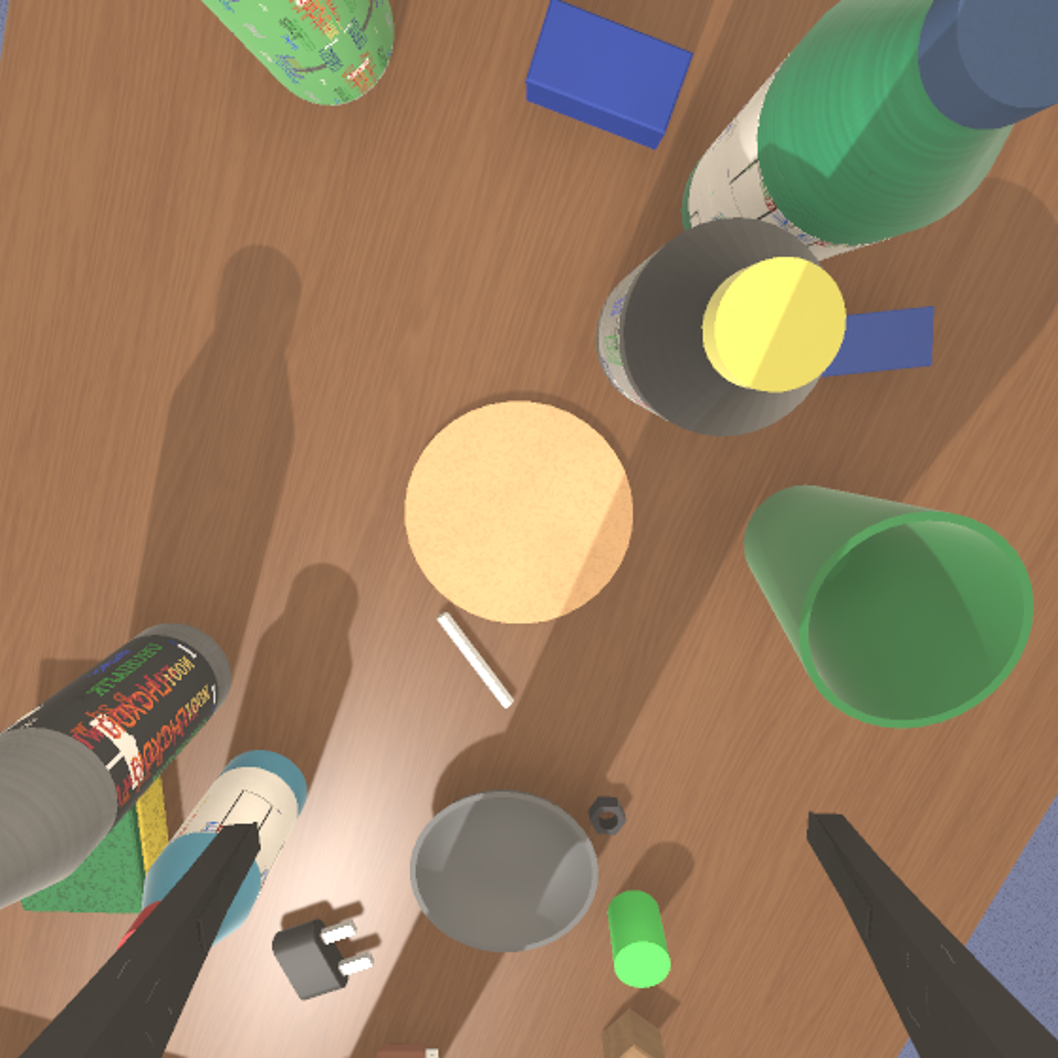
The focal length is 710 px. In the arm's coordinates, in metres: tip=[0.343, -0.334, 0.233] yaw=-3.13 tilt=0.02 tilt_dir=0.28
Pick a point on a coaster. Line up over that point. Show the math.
Coaster: at (518, 512)
Where the gripper would land: (536, 539)
Error right in the picture ~ -0.008 m
Error up in the picture ~ 0.012 m
Picture right, in the arm's axes = (cos(yaw), sin(yaw)) = (cos(-3.13), sin(-3.13)) = (-1.000, -0.012)
Picture up, in the arm's axes = (-sin(yaw), cos(yaw)) = (0.012, -1.000)
Move = error right * picture right + error up * picture up = -0.008 * (-1.000, -0.012) + 0.012 * (0.012, -1.000) = (0.008, -0.012) m
Target = tip + move = (0.343, -0.334) + (0.008, -0.012) = (0.351, -0.346) m
Distance to move = sqrt(0.008**2 + (-0.012)**2) = 0.014 m
Lined up before moving (within 0.02 m)? 0.014 < 0.02, so yes
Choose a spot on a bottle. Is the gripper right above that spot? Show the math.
Bottle: at (739, 329)
Where the gripper would land: (536, 539)
Error right in the picture ~ 0.048 m
Error up in the picture ~ 0.087 m
Picture right, in the arm's axes = (cos(yaw), sin(yaw)) = (cos(-3.13), sin(-3.13)) = (-1.000, -0.012)
Picture up, in the arm's axes = (-sin(yaw), cos(yaw)) = (0.012, -1.000)
Move = error right * picture right + error up * picture up = 0.048 * (-1.000, -0.012) + 0.087 * (0.012, -1.000) = (-0.047, -0.088) m
Target = tip + move = (0.343, -0.334) + (-0.047, -0.088) = (0.296, -0.422) m
Distance to move = sqrt((-0.047)**2 + (-0.088)**2) = 0.100 m
Lined up (within 0.02 m)? 0.100 >= 0.02, so no
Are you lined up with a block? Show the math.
Block: at (885, 342)
Where the gripper would land: (536, 539)
Error right in the picture ~ 0.141 m
Error up in the picture ~ 0.084 m
Picture right, in the arm's axes = (cos(yaw), sin(yaw)) = (cos(-3.13), sin(-3.13)) = (-1.000, -0.012)
Picture up, in the arm's axes = (-sin(yaw), cos(yaw)) = (0.012, -1.000)
Move = error right * picture right + error up * picture up = 0.141 * (-1.000, -0.012) + 0.084 * (0.012, -1.000) = (-0.140, -0.086) m
Target = tip + move = (0.343, -0.334) + (-0.140, -0.086) = (0.203, -0.420) m
Distance to move = sqrt((-0.140)**2 + (-0.086)**2) = 0.164 m
Lined up (within 0.02 m)? 0.164 >= 0.02, so no
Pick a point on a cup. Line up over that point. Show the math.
Cup: at (890, 601)
Where the gripper would land: (536, 539)
Error right in the picture ~ 0.145 m
Error up in the picture ~ -0.018 m
Picture right, in the arm's axes = (cos(yaw), sin(yaw)) = (cos(-3.13), sin(-3.13)) = (-1.000, -0.012)
Picture up, in the arm's axes = (-sin(yaw), cos(yaw)) = (0.012, -1.000)
Move = error right * picture right + error up * picture up = 0.145 * (-1.000, -0.012) + (-0.018) * (0.012, -1.000) = (-0.145, 0.016) m
Target = tip + move = (0.343, -0.334) + (-0.145, 0.016) = (0.198, -0.318) m
Distance to move = sqrt((-0.145)**2 + 0.016**2) = 0.146 m
Lined up before moving (within 0.02 m)? 0.146 >= 0.02, so no
